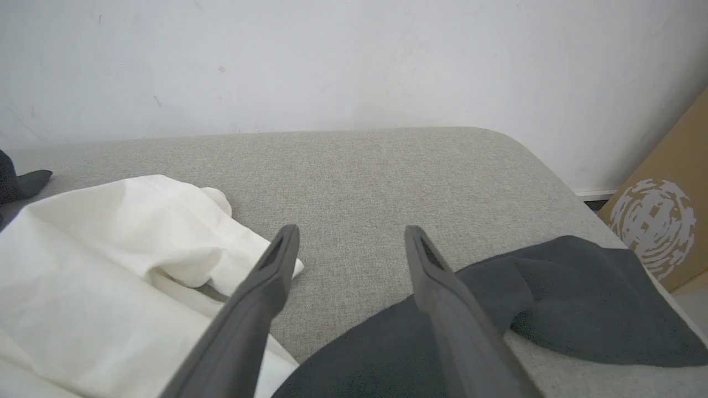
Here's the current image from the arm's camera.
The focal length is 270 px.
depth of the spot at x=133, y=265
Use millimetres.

145 millimetres

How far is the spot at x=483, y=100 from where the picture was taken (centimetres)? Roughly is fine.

52 centimetres

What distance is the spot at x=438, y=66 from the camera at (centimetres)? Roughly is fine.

47 centimetres

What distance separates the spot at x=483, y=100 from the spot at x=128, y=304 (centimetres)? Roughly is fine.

58 centimetres

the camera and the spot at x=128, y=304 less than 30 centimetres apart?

yes

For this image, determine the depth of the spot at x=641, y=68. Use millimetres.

492 millimetres

